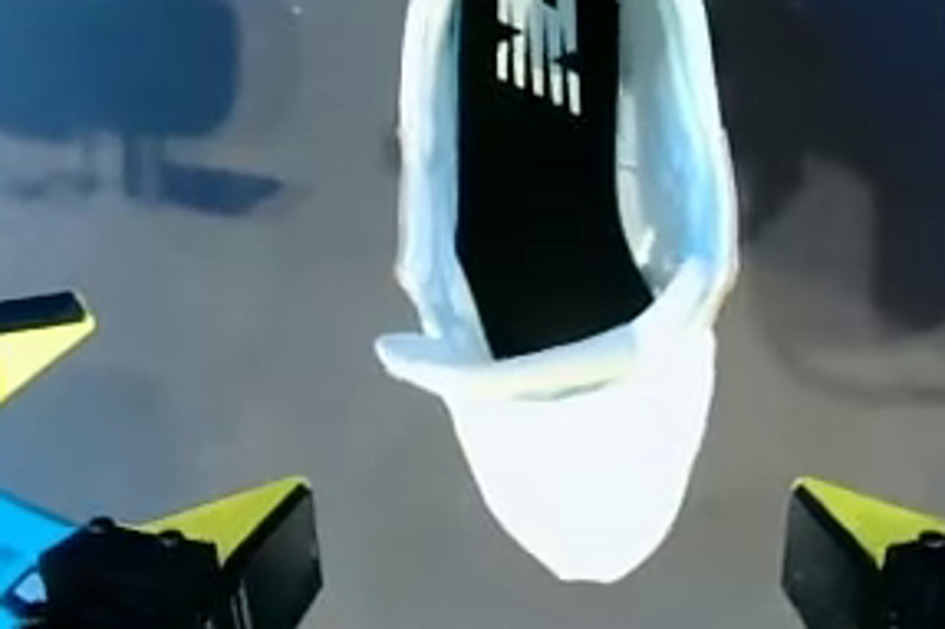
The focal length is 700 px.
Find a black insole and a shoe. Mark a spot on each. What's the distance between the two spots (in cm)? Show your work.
Black insole: at (554, 278), depth ≈ 25.2 cm
Shoe: at (564, 146), depth ≈ 24.1 cm
Difference across the image ≈ 4.7 cm
Depth difference = 25.2 - 24.1 = 1.1 cm
Distance = sqrt(difference across the image^2 + depth difference^2) = sqrt(4.7^2 + 1.1^2) = 4.8 cm
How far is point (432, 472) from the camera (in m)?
0.328
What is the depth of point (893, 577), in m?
0.061
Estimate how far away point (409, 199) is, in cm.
19.9
